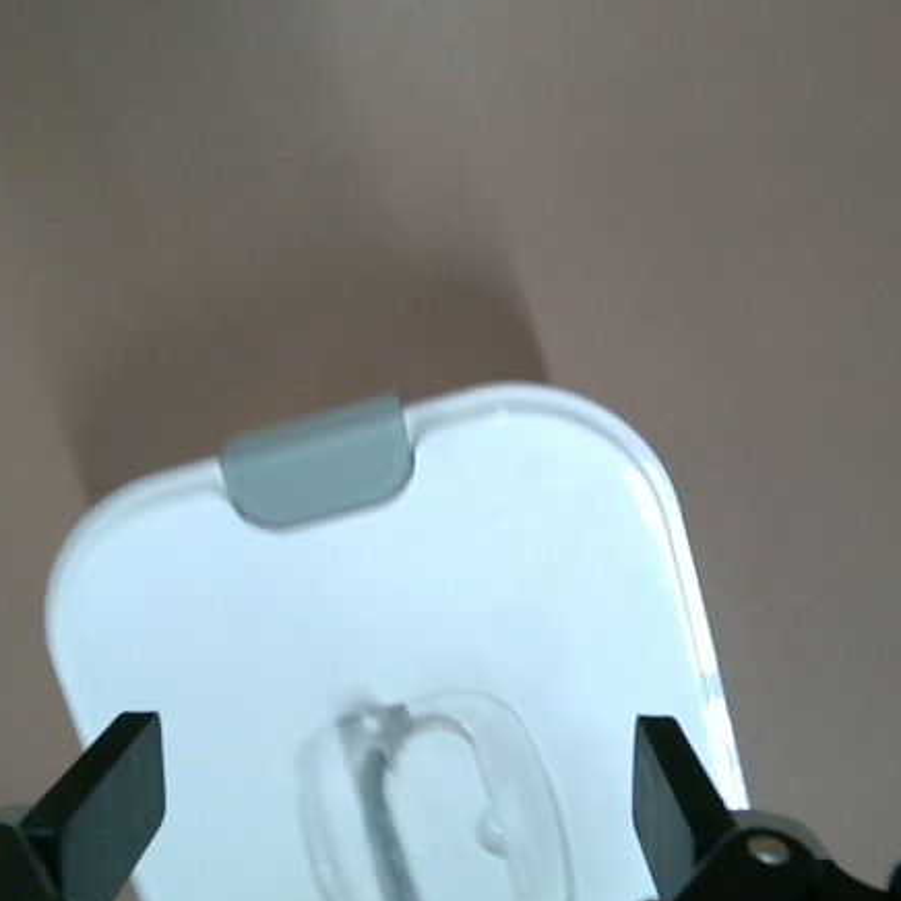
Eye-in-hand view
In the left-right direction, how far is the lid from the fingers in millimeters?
Left 8mm
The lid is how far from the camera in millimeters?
289mm
